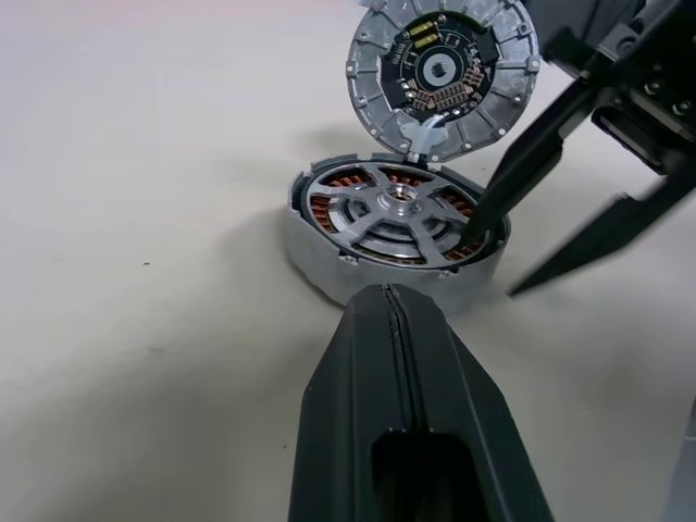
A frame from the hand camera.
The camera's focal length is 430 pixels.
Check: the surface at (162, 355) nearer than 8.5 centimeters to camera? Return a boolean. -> False
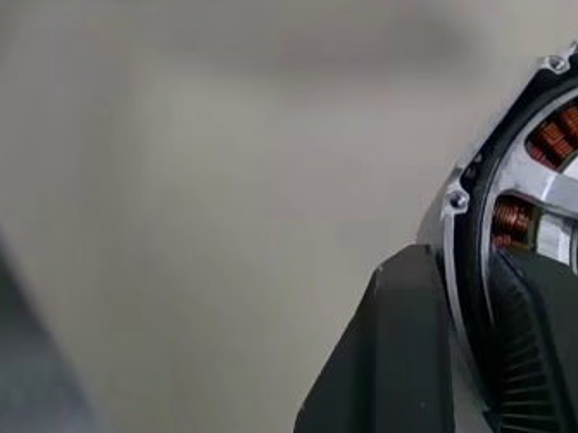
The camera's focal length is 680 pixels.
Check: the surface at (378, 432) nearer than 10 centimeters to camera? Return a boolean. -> True
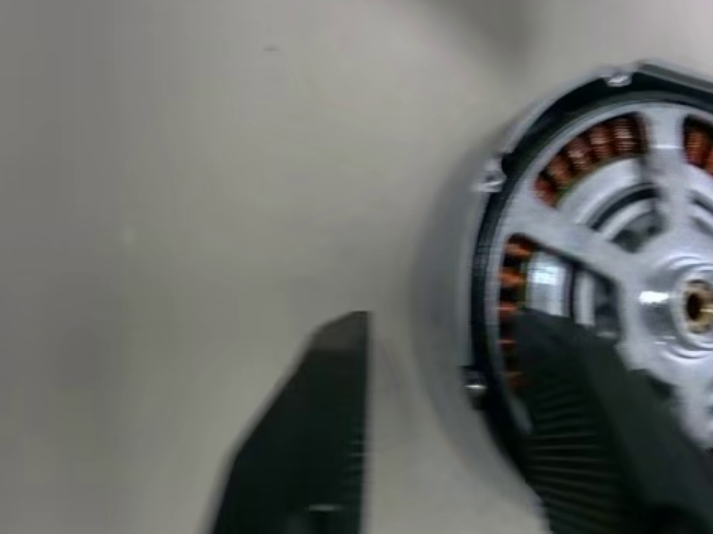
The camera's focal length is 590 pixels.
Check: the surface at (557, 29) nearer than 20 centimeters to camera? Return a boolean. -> True
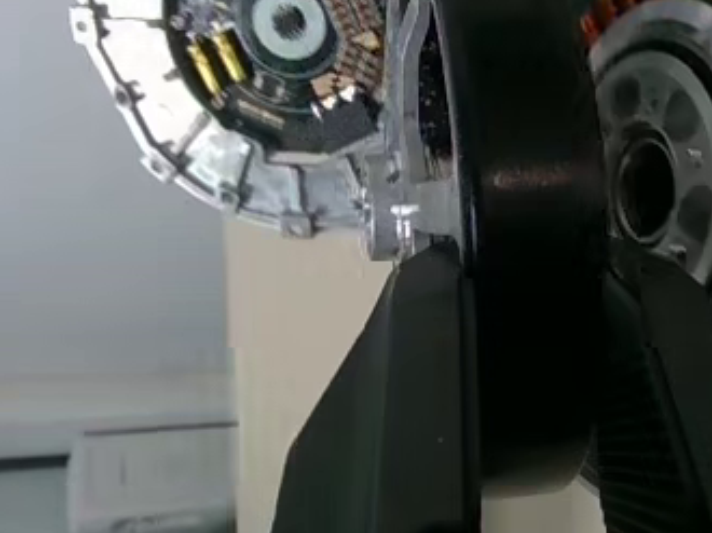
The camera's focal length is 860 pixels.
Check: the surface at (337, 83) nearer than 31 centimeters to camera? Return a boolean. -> True
